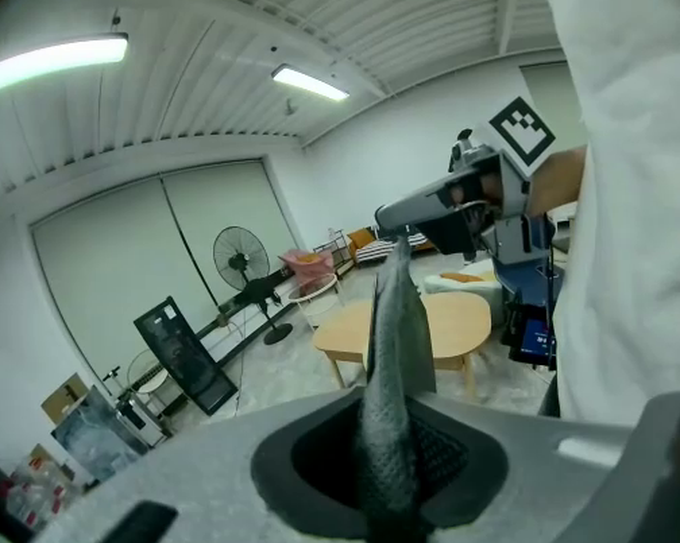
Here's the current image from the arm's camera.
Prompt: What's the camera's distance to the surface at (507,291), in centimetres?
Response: 96.8 centimetres.

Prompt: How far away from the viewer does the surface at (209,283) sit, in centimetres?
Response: 269.7 centimetres.

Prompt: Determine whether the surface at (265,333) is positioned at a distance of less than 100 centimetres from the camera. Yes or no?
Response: No.

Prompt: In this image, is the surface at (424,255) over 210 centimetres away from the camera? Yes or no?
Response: Yes.

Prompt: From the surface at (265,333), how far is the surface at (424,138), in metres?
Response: 3.920 metres.

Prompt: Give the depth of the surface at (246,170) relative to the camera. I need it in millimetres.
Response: 3290 millimetres.

